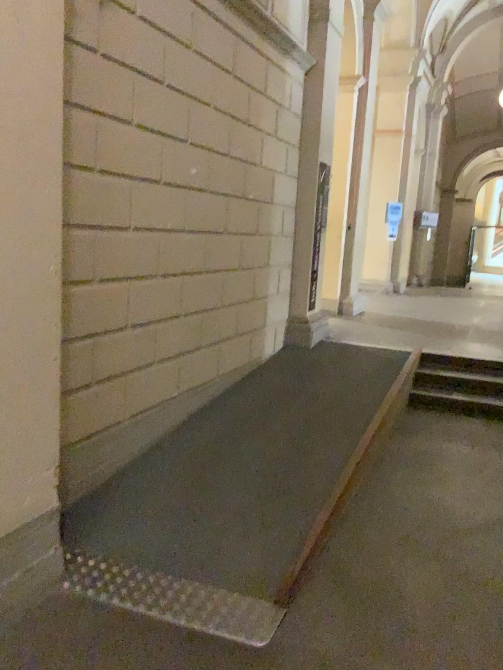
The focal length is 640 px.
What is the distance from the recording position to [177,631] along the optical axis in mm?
2415

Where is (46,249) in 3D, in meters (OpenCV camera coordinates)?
(-0.78, -0.33, 2.44)

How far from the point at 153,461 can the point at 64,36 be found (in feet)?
7.58

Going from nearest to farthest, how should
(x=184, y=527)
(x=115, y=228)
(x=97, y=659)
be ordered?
(x=97, y=659) → (x=184, y=527) → (x=115, y=228)

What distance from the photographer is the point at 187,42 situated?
3.97 meters

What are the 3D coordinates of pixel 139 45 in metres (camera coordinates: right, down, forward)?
(-0.61, -1.57, 3.47)

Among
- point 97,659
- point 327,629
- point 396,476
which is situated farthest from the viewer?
point 396,476

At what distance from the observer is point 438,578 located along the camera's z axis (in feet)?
9.52

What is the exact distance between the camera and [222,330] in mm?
4994

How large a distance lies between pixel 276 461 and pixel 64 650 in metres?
1.83

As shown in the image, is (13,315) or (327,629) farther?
(327,629)

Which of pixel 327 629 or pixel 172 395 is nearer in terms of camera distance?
pixel 327 629

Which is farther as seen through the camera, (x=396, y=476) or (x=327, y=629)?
(x=396, y=476)

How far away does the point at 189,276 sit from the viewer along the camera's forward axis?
4.34m

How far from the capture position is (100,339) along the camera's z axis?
11.2ft

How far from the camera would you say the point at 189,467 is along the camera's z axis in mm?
3765

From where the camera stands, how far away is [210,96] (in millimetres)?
4352

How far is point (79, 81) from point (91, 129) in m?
0.23

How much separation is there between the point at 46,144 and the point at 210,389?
281 centimetres

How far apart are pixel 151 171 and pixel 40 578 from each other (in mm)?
2240

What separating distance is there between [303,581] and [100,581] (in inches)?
34.5

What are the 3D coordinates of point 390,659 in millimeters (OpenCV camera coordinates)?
(511, 1191, 2333)

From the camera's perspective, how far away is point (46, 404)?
2565 millimetres
